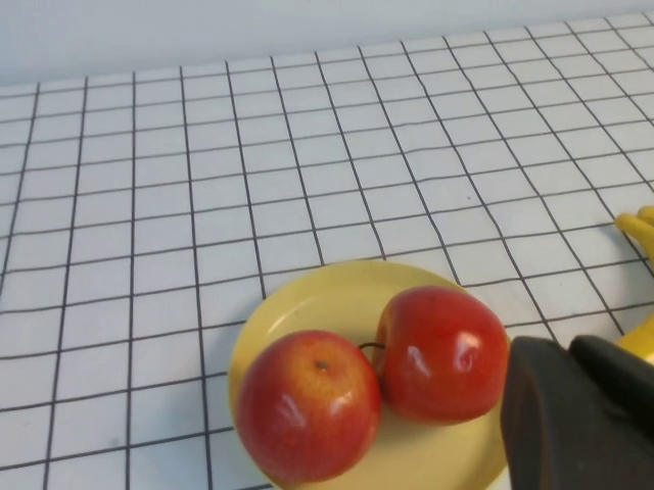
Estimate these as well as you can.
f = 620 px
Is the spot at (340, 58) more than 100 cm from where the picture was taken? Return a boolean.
false
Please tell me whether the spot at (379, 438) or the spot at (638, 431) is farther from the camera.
the spot at (379, 438)
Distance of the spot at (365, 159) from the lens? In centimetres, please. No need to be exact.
56 cm
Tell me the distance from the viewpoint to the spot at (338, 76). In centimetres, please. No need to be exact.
64 cm
